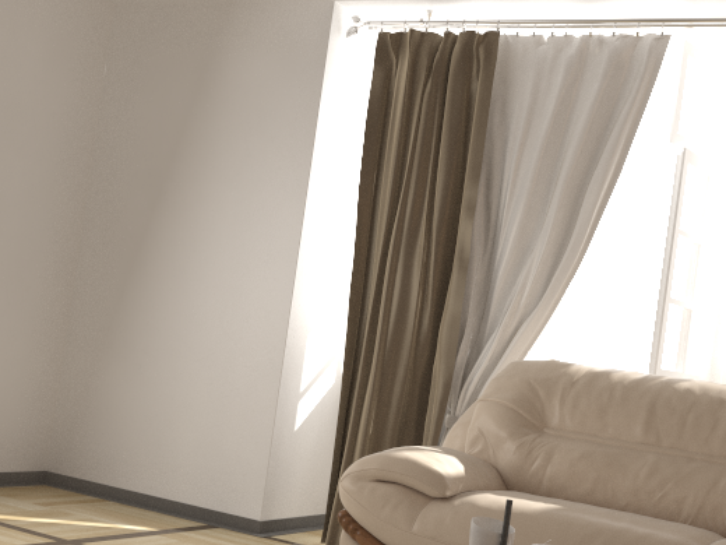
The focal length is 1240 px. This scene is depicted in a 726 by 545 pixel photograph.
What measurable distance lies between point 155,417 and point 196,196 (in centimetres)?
101

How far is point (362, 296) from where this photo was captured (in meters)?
5.28

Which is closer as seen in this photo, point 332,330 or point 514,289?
point 514,289

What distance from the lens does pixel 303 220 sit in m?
5.28

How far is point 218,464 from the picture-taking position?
17.5 feet

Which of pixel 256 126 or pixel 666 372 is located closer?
pixel 666 372

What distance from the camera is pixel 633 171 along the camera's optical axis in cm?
571

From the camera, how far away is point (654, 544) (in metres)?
3.32

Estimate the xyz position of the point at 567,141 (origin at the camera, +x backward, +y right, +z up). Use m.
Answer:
(-5.01, 0.81, 0.52)

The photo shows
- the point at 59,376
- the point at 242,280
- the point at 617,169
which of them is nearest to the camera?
the point at 617,169

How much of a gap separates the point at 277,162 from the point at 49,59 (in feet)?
3.78

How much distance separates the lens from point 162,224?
561 cm

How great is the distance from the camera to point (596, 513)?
3513 mm

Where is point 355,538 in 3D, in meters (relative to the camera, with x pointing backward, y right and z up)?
(-3.70, -0.02, -0.80)

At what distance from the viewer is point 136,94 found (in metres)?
5.76

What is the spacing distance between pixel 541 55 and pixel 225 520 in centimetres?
235

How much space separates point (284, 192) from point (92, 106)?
1.14 meters

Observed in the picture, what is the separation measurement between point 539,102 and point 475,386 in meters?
1.17

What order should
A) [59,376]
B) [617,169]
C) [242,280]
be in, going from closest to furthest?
[617,169], [242,280], [59,376]

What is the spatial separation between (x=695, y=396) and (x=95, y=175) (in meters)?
3.07

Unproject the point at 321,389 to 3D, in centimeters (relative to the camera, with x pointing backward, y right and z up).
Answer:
(-557, -19, -53)

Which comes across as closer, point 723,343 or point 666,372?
point 666,372

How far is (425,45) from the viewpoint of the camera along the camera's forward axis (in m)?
5.23
